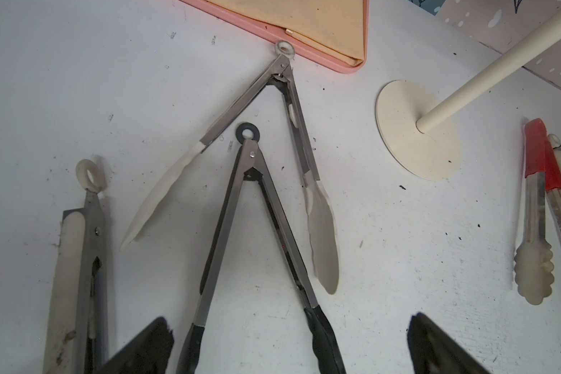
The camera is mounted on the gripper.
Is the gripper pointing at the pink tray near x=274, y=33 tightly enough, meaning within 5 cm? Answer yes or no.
no
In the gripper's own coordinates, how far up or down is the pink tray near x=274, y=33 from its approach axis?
It's 11 cm up in the gripper's frame.
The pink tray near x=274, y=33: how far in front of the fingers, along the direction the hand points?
Around 26 cm to go.
